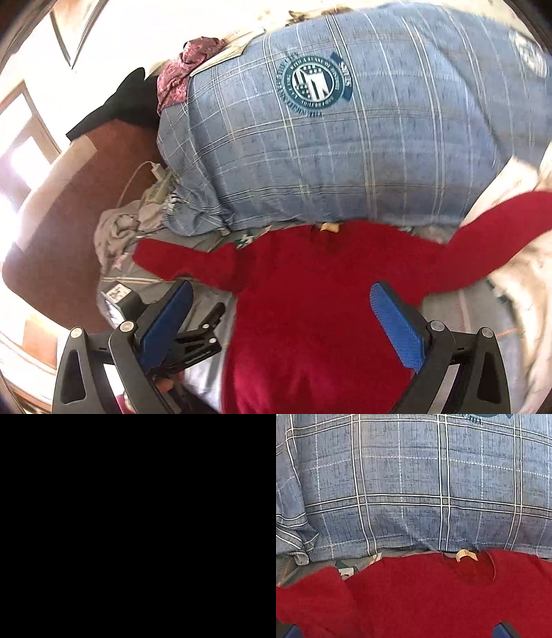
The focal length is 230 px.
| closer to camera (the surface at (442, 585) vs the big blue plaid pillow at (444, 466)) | The surface at (442, 585). |
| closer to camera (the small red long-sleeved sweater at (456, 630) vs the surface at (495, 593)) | The small red long-sleeved sweater at (456, 630). |
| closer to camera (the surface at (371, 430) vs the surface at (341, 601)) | The surface at (341, 601). |
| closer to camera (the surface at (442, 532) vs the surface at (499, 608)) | The surface at (499, 608). |
